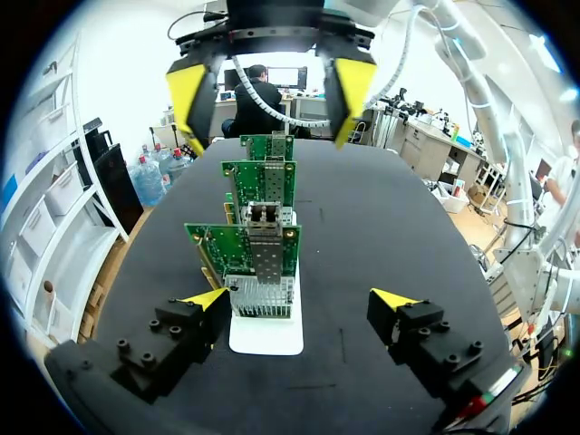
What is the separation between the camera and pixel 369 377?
0.146 meters

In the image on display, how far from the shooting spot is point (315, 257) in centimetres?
27.0

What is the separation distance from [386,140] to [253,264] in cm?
254.1

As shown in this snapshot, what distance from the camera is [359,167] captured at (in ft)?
1.663

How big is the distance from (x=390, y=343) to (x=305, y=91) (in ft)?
9.293

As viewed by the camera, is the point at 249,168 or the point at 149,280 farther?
the point at 149,280

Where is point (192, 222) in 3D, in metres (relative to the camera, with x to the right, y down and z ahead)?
(-0.190, 0.002, 0.303)

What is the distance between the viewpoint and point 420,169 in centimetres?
166.4

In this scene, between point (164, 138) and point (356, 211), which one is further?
point (164, 138)

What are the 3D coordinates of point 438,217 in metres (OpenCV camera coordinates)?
(0.336, -0.011, 0.371)

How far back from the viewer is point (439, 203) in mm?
420

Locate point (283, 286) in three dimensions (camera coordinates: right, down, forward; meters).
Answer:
(-0.011, 0.048, 0.133)

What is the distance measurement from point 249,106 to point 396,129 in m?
1.681

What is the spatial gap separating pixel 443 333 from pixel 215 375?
0.207 metres

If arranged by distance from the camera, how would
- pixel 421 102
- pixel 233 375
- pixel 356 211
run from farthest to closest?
pixel 421 102
pixel 356 211
pixel 233 375

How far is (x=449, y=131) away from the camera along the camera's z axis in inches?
78.53

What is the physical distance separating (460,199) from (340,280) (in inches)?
88.72

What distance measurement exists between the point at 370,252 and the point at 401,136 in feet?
7.006

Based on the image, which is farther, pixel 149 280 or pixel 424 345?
pixel 149 280

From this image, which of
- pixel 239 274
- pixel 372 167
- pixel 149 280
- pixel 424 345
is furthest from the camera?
pixel 372 167

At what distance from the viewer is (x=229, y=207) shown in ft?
0.592

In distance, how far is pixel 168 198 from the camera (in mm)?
352

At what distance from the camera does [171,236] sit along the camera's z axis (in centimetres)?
27.3
